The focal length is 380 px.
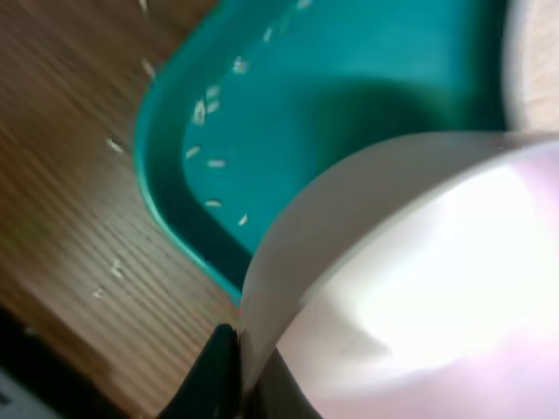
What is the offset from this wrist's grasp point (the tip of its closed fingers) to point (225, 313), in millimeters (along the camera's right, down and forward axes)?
(-17, 17, 91)

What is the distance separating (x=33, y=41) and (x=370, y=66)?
0.13 meters

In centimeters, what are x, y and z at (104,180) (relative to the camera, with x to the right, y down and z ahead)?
(-7.7, -1.3, 15.9)

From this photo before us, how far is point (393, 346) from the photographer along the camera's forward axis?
127 millimetres

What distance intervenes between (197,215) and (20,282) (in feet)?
0.34

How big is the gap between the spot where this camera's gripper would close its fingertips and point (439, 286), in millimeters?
67

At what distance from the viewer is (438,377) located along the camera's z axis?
0.417 ft

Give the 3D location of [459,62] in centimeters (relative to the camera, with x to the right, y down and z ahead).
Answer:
(6.4, -5.3, 14.1)

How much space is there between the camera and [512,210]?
0.362 feet

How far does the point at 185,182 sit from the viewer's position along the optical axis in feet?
0.51

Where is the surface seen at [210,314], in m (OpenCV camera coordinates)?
(-0.035, 0.052, 0.186)

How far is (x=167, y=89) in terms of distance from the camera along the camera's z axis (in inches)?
5.00

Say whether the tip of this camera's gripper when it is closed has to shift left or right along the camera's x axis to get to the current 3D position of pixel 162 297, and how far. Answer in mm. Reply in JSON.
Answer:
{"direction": "left", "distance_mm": 47}

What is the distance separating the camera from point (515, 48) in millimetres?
134

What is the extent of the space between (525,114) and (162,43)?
5.27 inches

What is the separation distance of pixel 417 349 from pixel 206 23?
0.13 metres

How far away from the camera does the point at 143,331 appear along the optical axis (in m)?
0.19

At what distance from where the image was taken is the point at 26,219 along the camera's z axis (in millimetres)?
166

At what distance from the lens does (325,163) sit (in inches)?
6.11

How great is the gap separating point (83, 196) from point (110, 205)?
1.3 cm

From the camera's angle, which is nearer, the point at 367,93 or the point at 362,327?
the point at 362,327

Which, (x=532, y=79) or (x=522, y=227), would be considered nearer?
(x=522, y=227)

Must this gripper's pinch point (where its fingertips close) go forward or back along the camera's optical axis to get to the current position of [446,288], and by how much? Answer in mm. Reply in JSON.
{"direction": "forward", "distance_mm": 28}

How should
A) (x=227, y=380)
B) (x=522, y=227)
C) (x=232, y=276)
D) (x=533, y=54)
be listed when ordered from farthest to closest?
(x=232, y=276) > (x=533, y=54) > (x=522, y=227) > (x=227, y=380)

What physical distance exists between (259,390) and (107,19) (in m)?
0.14

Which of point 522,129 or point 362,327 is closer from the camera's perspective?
point 362,327

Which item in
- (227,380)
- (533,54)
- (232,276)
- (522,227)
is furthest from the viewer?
(232,276)
